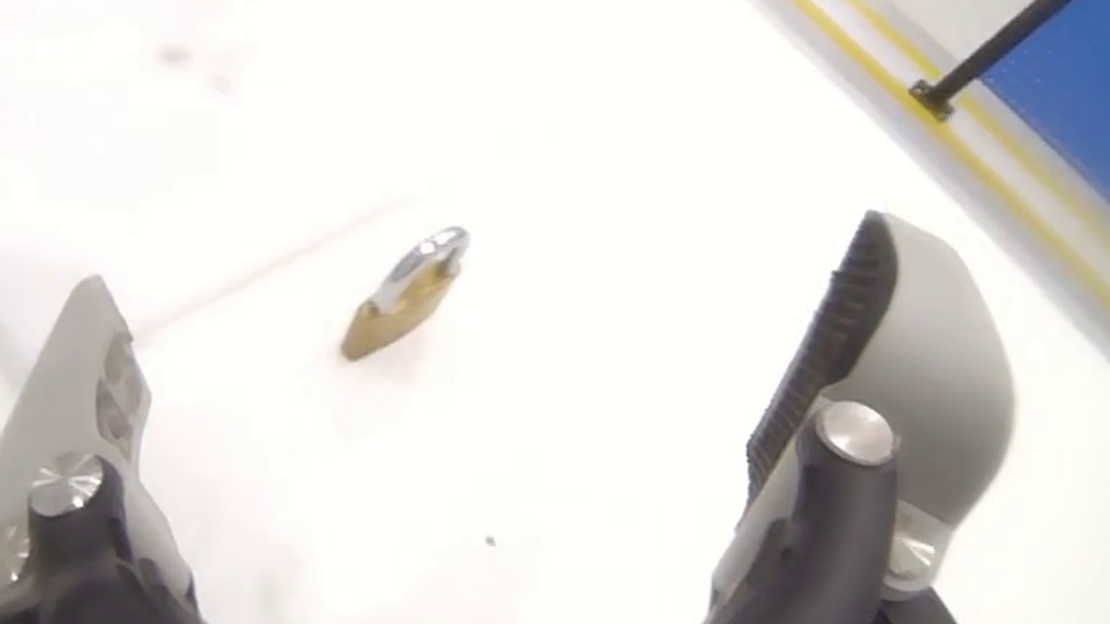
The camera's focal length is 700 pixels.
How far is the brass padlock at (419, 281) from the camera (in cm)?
25.1
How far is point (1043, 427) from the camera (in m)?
0.38
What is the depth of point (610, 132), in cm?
38.4
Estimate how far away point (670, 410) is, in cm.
29.7
